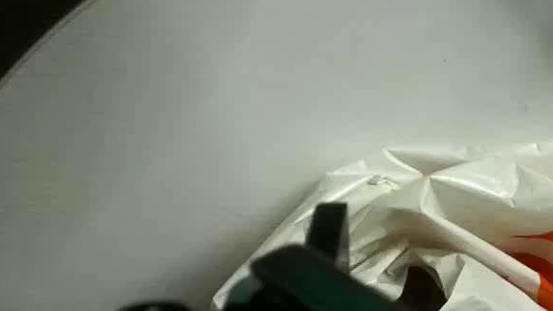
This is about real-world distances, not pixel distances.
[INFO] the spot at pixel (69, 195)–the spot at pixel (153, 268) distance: 82 millimetres.
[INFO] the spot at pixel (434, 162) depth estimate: 450 millimetres.
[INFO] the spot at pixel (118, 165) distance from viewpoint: 471 millimetres.
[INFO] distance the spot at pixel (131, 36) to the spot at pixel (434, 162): 200 millimetres.
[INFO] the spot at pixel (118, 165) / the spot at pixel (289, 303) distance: 374 millimetres.
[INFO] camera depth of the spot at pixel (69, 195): 482 millimetres.
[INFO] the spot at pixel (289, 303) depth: 111 millimetres.
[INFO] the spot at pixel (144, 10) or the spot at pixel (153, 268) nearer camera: The spot at pixel (144, 10).
